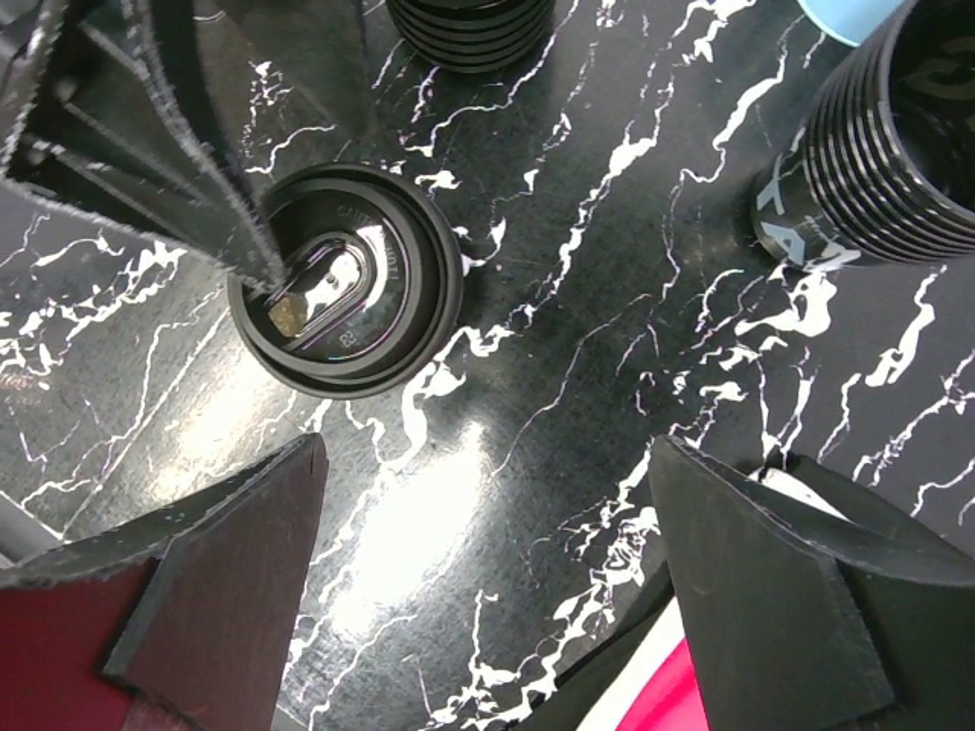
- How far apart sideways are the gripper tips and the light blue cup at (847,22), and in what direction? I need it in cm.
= 18.4 right
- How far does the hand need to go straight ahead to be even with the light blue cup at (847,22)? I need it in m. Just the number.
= 0.250
